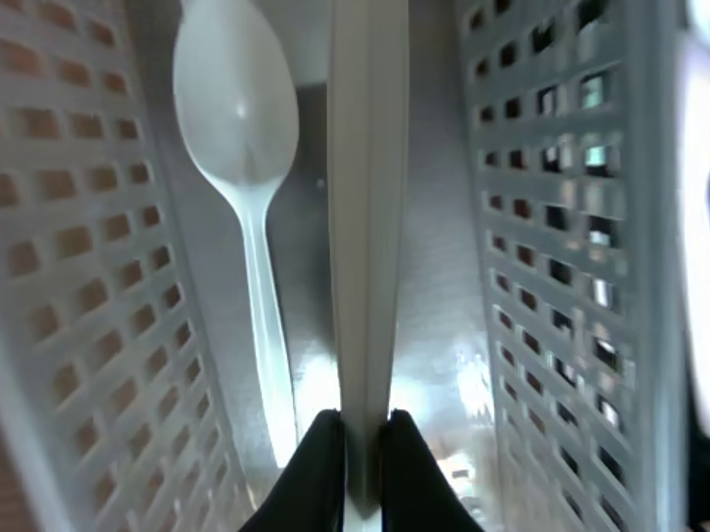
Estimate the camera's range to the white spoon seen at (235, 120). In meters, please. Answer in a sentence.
Relative to the camera, the white spoon seen at (235, 120) sits at a depth of 0.150 meters.

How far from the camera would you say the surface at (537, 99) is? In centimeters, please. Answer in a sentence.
The camera sees the surface at (537, 99) at a depth of 11.4 centimeters.

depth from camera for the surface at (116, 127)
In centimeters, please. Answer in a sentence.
The estimated depth of the surface at (116, 127) from the camera is 13.2 centimeters.

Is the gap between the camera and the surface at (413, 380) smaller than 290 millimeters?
yes

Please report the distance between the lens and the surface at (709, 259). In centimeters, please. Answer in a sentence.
Seen from the camera, the surface at (709, 259) lies at a depth of 16.9 centimeters.

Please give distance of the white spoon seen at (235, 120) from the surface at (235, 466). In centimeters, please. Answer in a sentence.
The 3D distance between the white spoon seen at (235, 120) and the surface at (235, 466) comes to 12.4 centimeters.

